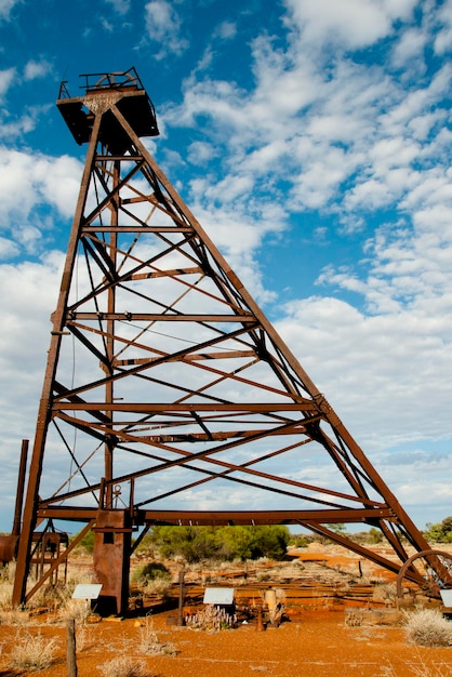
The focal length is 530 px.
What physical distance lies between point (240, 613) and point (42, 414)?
5813 mm

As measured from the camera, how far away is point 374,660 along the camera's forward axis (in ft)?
23.9

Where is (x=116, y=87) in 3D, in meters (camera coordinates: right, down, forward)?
(-2.85, -6.52, 13.84)

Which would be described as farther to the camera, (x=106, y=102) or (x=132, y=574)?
(x=132, y=574)

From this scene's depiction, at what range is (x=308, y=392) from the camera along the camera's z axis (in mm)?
10977

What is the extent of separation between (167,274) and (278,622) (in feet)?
25.8

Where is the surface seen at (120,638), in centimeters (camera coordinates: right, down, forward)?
(-172, 489, 870)

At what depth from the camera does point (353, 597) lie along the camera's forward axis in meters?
13.0

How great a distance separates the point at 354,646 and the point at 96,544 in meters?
5.46

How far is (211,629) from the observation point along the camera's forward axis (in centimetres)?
948

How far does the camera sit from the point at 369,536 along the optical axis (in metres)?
43.7

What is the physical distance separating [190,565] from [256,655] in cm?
1771

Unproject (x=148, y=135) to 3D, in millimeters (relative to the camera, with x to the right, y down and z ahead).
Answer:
(-2151, -5640, 14852)

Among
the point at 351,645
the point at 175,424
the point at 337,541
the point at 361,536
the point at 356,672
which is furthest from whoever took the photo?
the point at 361,536

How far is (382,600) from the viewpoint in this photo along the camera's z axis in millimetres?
12023

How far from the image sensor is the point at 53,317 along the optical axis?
37.2ft

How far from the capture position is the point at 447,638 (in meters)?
8.12

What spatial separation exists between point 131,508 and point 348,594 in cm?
624

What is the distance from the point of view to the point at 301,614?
36.6 feet

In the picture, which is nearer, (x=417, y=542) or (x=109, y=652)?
(x=109, y=652)

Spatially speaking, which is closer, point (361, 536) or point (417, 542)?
point (417, 542)

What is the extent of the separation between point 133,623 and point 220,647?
2.65 meters

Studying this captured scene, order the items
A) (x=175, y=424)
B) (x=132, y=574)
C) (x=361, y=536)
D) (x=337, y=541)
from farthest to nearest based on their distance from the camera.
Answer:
(x=361, y=536)
(x=132, y=574)
(x=175, y=424)
(x=337, y=541)
